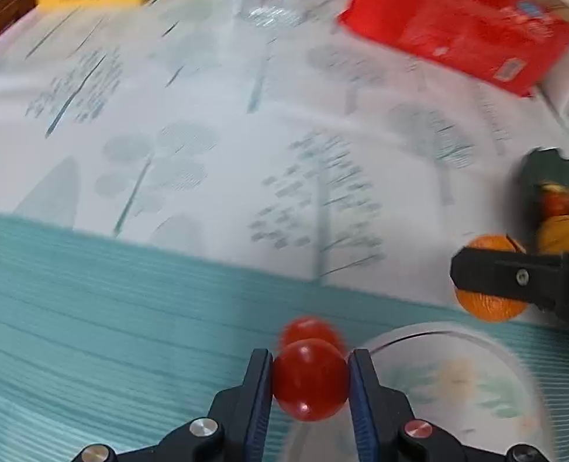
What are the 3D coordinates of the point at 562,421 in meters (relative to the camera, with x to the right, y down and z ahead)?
(0.211, 0.138, 0.182)

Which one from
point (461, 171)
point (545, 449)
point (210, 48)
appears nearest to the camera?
point (545, 449)

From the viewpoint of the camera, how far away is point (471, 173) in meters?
0.291

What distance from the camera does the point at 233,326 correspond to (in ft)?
0.620

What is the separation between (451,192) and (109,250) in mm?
256

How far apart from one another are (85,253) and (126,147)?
88 millimetres

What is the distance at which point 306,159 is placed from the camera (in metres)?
0.260

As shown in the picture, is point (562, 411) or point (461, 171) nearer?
point (562, 411)

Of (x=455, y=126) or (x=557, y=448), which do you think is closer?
(x=557, y=448)

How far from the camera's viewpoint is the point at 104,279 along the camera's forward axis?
0.189 meters

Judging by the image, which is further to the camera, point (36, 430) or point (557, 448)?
point (557, 448)

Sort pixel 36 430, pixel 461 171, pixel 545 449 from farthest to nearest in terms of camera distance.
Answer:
pixel 461 171 → pixel 545 449 → pixel 36 430

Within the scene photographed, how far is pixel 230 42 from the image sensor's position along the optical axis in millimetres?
332

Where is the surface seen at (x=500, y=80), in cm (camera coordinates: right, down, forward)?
(28.4, -21.2, 39.0)

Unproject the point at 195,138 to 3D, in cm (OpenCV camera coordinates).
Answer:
(-6.6, -6.8, 25.4)

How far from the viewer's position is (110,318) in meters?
0.179

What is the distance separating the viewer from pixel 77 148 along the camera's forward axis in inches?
9.25

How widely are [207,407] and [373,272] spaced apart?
5.05 inches

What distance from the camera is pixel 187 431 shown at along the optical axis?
0.070 meters

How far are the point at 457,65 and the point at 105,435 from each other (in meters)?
0.503

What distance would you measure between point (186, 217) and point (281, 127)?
108mm

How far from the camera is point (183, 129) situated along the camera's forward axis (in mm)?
258

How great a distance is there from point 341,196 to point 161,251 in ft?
0.410
